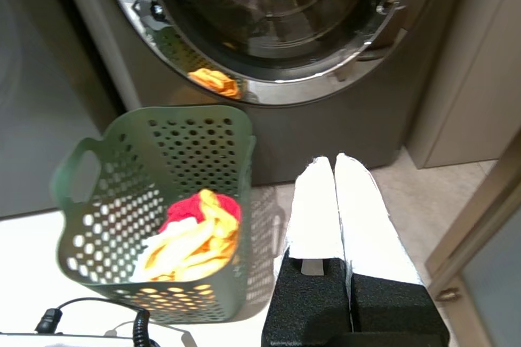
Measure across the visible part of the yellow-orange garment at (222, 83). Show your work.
Physical size ≈ 9.4 cm
Edge pixels: (194, 71), (239, 91)
Size in the image = √((239 − 194)² + (91 − 71)²) = 49 px
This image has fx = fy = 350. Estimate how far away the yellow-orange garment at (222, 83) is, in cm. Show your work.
Depth = focal length × physical size / size in the image = 350 × 9.4 / 49 = 67.1 cm
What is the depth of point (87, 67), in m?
0.666
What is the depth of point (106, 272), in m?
0.635
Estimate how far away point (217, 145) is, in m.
0.793
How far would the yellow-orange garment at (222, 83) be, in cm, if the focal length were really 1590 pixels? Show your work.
Depth = focal length × physical size / size in the image = 1590 × 9.4 / 49 = 305.0 cm
